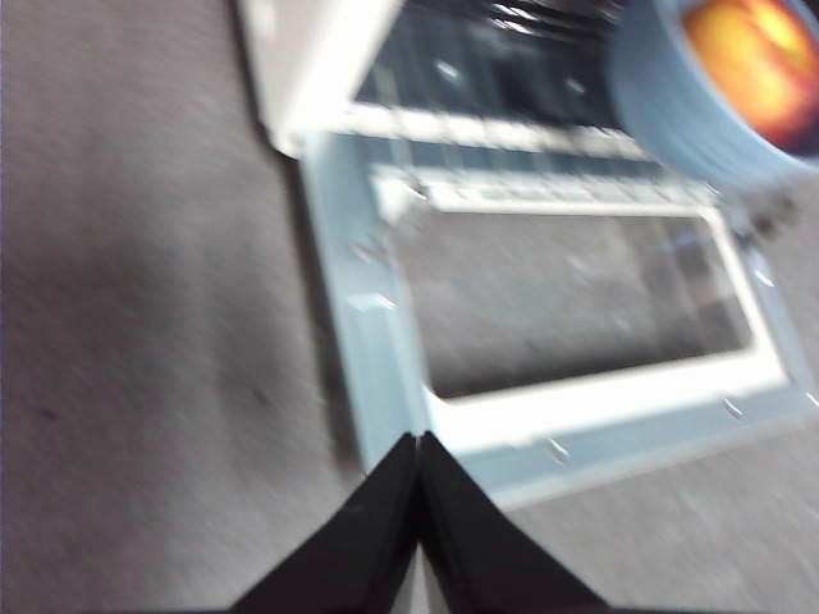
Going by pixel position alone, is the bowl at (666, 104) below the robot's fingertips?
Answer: No.
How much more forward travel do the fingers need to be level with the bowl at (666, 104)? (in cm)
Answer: Roughly 19.7 centimetres.
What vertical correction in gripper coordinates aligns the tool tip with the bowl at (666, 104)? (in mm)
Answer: The up/down offset of the bowl at (666, 104) from the tool axis, in the gripper's frame, is 65 millimetres up.
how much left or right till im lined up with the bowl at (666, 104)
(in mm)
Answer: For the bowl at (666, 104): 119 millimetres to the right.
